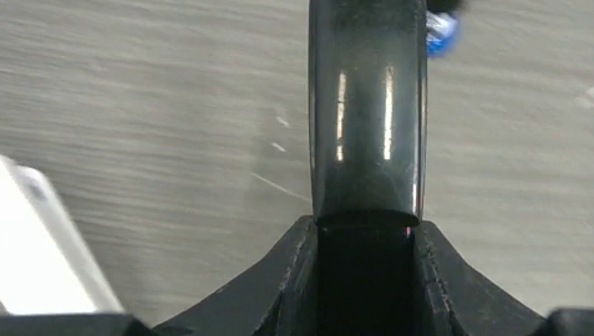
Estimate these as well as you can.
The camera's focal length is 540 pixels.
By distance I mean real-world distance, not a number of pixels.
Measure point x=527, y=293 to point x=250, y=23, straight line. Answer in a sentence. distance from point x=527, y=293 to point x=250, y=23 is roughly 214 mm
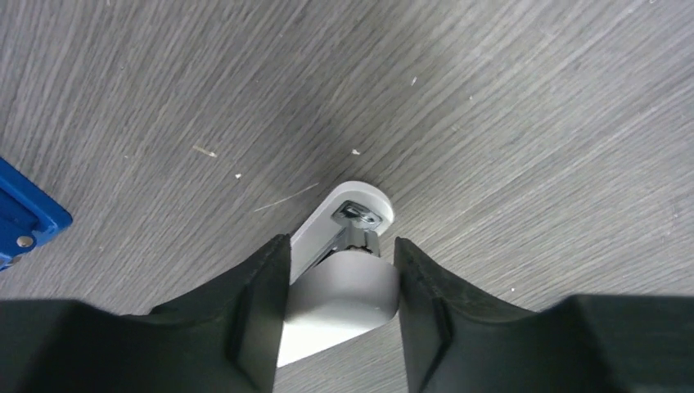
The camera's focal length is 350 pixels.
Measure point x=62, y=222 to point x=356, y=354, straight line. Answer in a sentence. distance from point x=62, y=222 to point x=356, y=354 is roughly 184 mm
